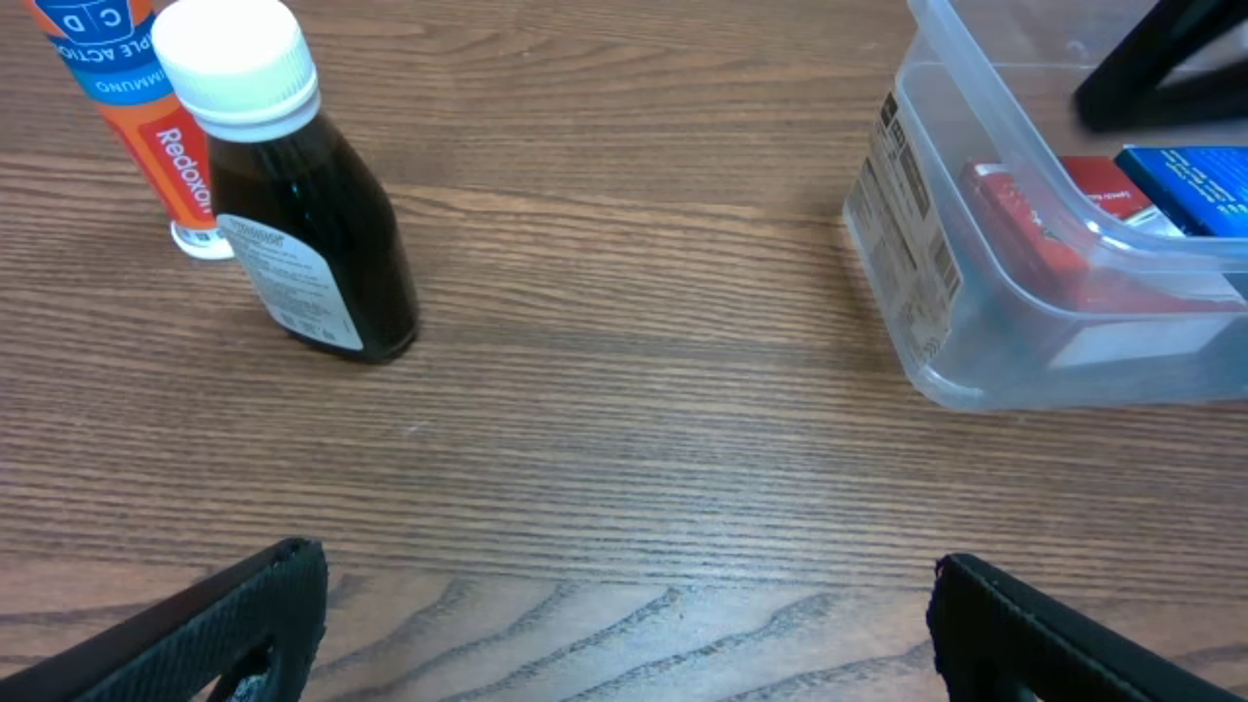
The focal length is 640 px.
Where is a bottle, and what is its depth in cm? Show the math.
Location: (301, 205)
Edge pixels: (217, 214), (349, 146)
Size in pixels = sqrt((349 - 217)^2 + (214 - 146)^2) = 148 px
Actual size: about 4.1 cm
Depth = focal length * actual size / size in pixels = 640 * 4.1 / 148 = 17.7 cm
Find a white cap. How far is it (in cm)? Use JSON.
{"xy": [231, 47], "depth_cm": 13.6}
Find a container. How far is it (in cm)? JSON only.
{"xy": [1124, 334], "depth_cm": 18.8}
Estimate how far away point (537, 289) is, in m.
0.246
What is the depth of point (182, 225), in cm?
22.9
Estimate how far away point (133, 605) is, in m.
0.172
